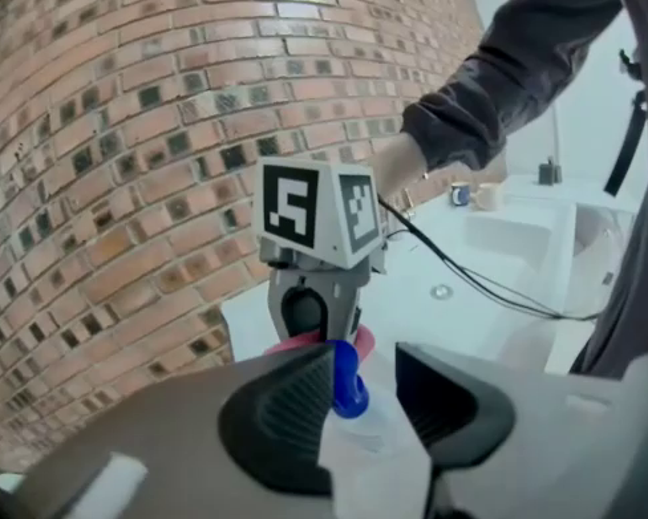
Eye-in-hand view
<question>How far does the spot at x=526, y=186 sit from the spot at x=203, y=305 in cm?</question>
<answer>145.8</answer>
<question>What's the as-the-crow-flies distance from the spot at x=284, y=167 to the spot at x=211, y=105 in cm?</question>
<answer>38.8</answer>
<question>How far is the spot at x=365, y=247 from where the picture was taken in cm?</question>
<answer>13.7</answer>
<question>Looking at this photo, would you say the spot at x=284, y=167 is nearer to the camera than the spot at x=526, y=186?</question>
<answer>yes</answer>
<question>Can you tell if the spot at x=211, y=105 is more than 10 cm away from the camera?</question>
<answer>yes</answer>
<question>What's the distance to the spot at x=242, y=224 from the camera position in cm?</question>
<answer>43.7</answer>
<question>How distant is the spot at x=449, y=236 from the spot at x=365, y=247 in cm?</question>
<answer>55.9</answer>
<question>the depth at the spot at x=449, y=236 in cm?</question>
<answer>55.4</answer>
